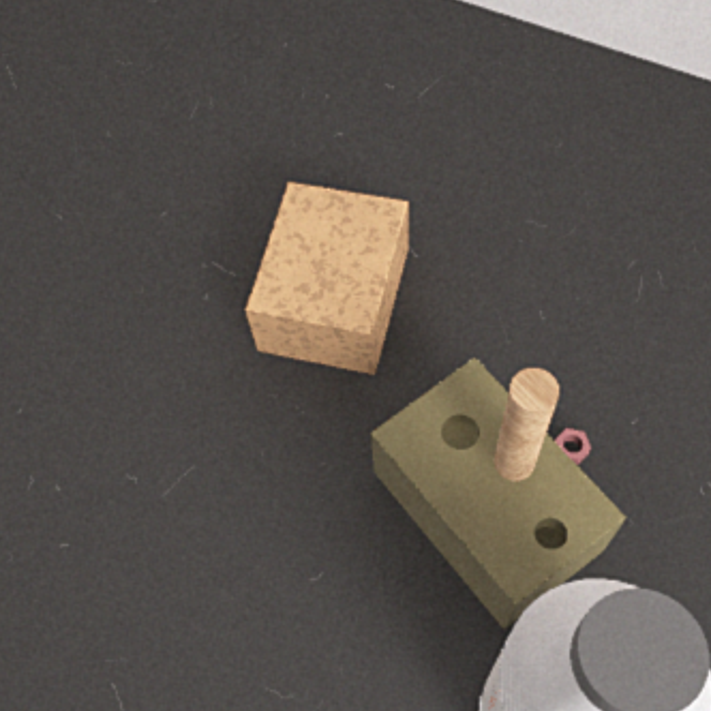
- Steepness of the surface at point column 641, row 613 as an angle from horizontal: 0°
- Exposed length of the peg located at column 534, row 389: 2.6 inches
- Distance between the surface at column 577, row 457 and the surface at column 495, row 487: 2.4 inches
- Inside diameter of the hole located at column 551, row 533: 0.5 inches
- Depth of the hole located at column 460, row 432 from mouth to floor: 0.3 inches
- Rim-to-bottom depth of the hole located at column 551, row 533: 0.5 inches
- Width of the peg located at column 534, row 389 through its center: 0.6 inches
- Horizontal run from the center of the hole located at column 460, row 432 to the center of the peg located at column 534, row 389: 0.9 inches
